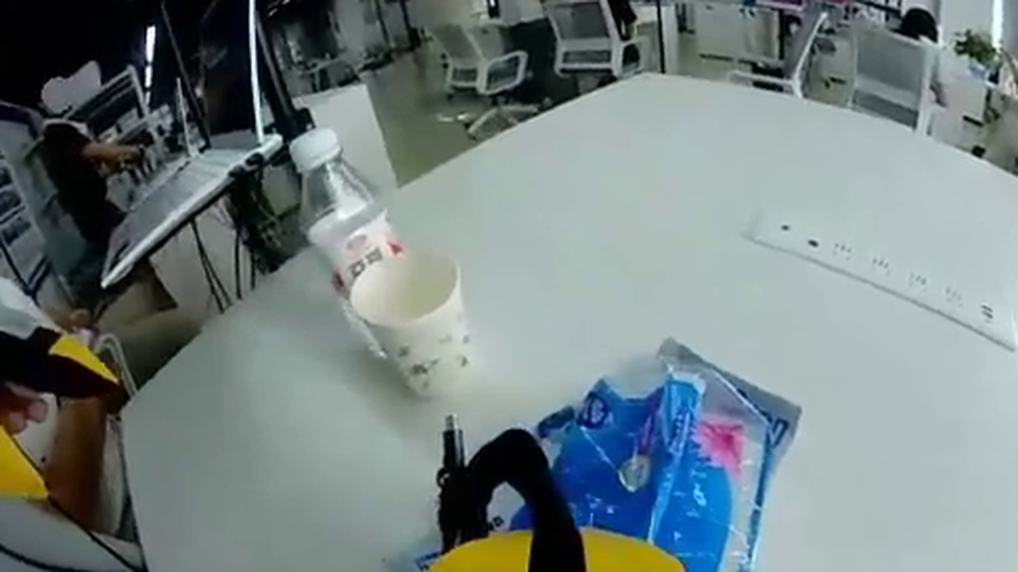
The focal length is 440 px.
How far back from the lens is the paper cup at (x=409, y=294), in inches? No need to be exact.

11

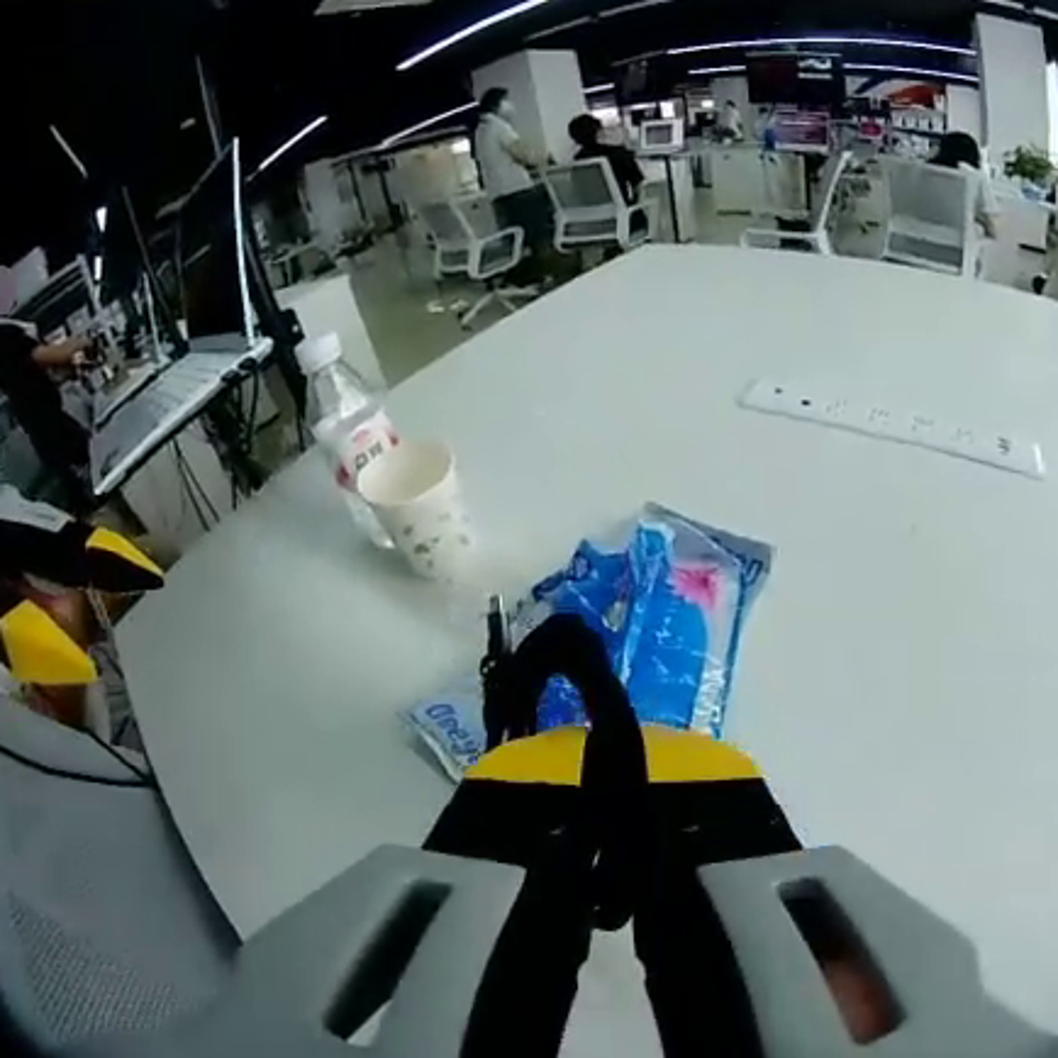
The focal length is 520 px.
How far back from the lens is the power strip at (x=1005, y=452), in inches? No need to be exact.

14

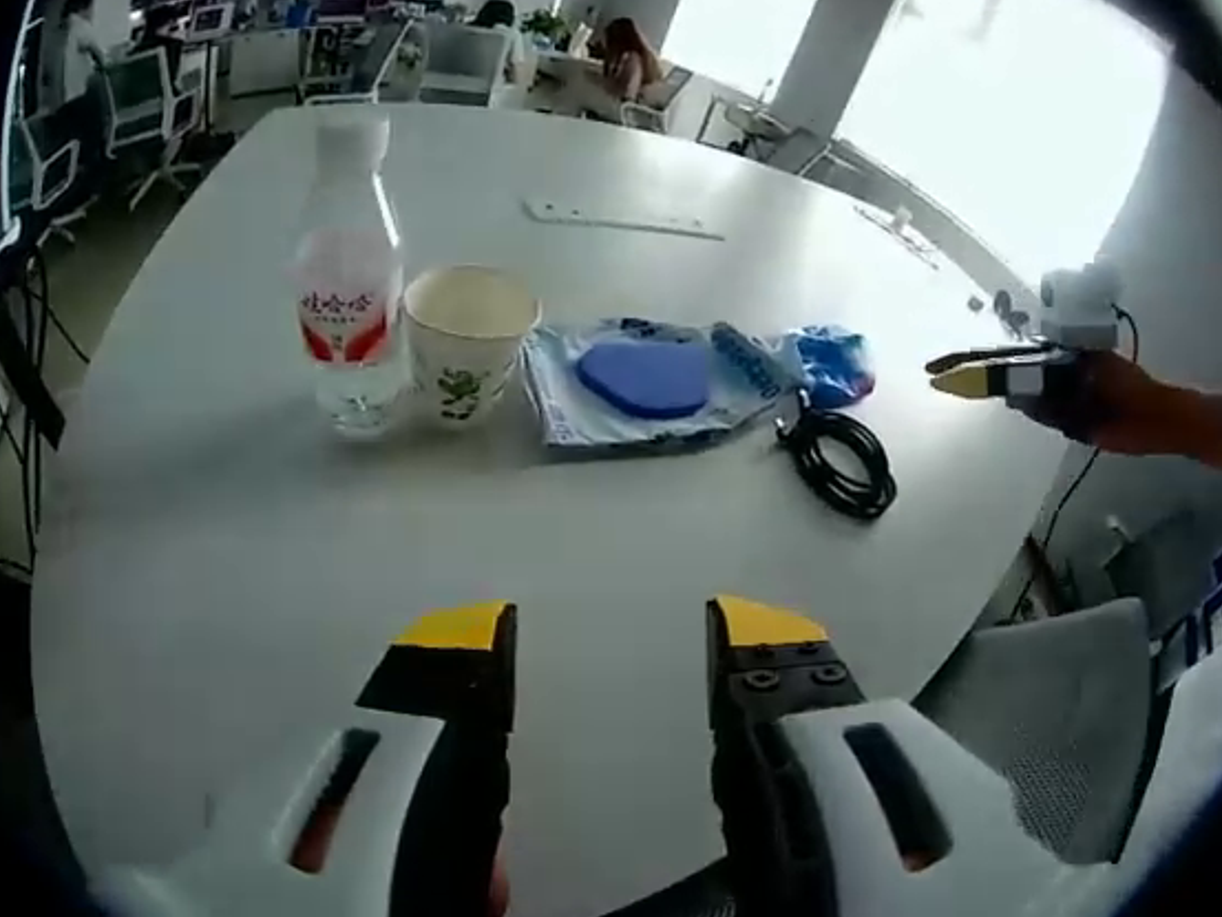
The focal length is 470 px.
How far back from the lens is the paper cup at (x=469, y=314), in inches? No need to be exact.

10

